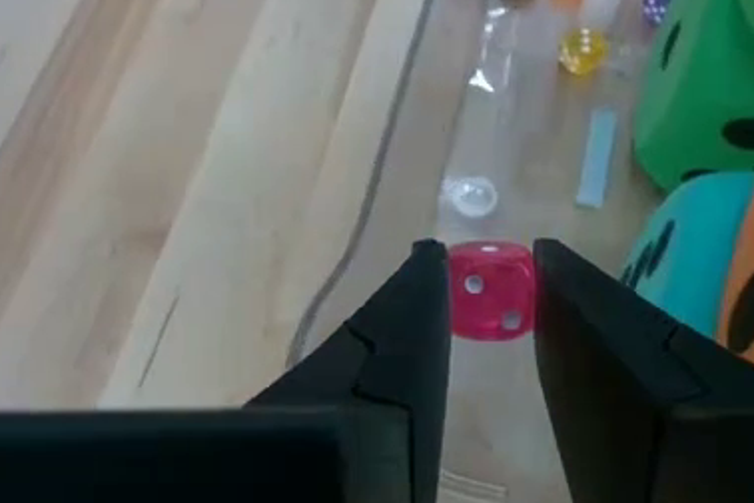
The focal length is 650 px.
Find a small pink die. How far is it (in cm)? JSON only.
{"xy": [491, 292], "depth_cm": 10.5}
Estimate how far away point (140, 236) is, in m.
0.233
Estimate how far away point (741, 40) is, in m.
0.169
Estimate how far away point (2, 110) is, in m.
0.254
